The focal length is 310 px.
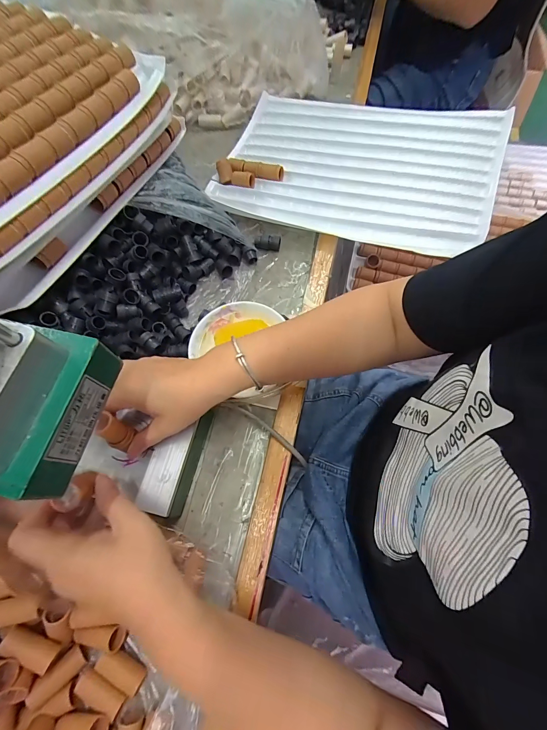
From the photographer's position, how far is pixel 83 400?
7.23 inches

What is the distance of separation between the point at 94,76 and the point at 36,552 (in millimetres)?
496

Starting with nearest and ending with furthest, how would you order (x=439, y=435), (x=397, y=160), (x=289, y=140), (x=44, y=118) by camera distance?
(x=439, y=435), (x=44, y=118), (x=397, y=160), (x=289, y=140)

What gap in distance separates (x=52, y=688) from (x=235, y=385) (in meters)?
0.314

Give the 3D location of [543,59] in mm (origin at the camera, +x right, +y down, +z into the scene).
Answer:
(924, -1045, 1056)

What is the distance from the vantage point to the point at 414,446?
282mm

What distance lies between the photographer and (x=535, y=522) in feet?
0.523

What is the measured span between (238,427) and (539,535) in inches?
11.49

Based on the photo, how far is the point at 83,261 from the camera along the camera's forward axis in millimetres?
383

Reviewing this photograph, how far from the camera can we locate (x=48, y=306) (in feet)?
1.198

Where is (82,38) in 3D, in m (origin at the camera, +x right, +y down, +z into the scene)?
(-0.244, -0.418, 0.395)

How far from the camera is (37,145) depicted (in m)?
0.308

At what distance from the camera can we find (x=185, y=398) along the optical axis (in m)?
0.283

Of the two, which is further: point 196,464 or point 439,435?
point 196,464

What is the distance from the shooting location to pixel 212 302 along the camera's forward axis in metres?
0.461

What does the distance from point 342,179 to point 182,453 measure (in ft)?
1.631

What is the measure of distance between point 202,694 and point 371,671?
0.410 meters

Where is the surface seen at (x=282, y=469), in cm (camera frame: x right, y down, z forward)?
(1.1, 11.8, 34.7)

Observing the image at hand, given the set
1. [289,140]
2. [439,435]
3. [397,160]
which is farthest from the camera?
[289,140]

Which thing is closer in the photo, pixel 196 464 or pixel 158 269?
pixel 196 464

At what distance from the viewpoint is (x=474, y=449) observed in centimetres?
21.5

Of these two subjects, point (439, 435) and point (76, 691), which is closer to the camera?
point (439, 435)

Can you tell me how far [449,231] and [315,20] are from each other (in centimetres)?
51.2
